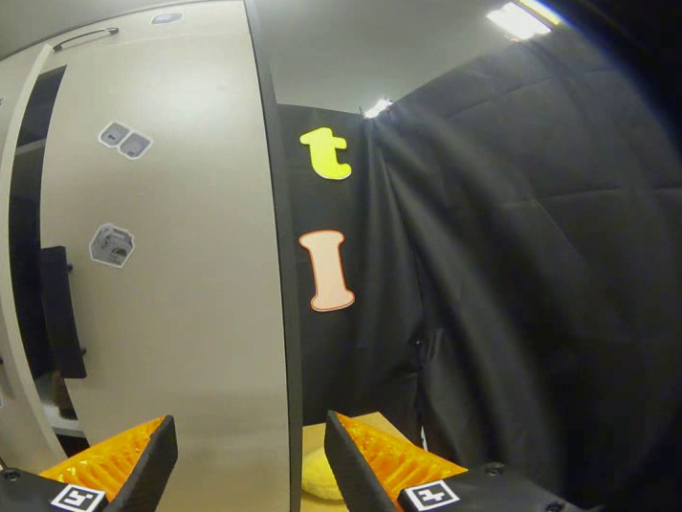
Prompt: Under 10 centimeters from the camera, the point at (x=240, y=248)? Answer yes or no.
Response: no

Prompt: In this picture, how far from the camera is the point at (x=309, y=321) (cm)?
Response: 101.5 centimeters

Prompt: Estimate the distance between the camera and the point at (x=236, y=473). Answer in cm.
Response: 27.2 centimeters

